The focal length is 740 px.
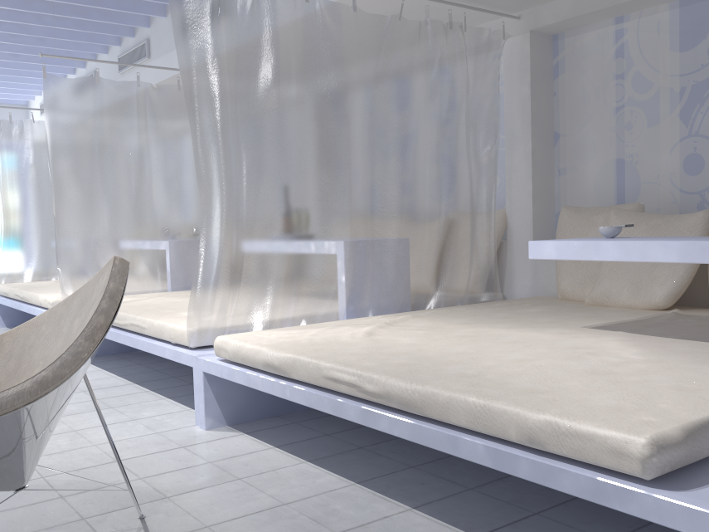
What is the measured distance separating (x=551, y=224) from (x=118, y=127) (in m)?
2.97

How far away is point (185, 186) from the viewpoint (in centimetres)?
533

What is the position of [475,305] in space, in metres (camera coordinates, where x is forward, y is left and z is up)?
(3.73, -0.62, -0.20)

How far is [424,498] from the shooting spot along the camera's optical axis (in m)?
2.20

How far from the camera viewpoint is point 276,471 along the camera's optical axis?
2.49 m

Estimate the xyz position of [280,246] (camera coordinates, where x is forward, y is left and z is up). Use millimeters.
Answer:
(3266, 326, 88)

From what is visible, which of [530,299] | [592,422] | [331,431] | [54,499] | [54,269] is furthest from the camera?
[54,269]

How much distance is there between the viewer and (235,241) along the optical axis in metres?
3.16

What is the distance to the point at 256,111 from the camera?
10.5ft

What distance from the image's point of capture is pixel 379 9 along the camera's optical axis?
4041 millimetres

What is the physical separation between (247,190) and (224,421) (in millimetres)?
984

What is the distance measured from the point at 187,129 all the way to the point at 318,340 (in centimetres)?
313

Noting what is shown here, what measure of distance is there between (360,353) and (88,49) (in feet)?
17.8

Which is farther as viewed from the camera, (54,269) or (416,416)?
(54,269)

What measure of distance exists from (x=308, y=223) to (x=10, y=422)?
6.44ft

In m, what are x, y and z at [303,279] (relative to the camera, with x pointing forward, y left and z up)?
(3.39, 0.23, -0.06)

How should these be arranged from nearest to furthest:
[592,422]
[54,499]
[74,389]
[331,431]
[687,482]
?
1. [687,482]
2. [592,422]
3. [74,389]
4. [54,499]
5. [331,431]

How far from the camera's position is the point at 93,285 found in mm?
2096

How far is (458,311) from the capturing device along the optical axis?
3.44 metres

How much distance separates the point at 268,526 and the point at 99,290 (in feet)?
2.61

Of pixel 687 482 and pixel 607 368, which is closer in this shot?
pixel 687 482

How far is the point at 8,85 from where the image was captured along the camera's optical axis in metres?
8.27

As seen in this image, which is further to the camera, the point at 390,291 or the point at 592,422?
the point at 390,291
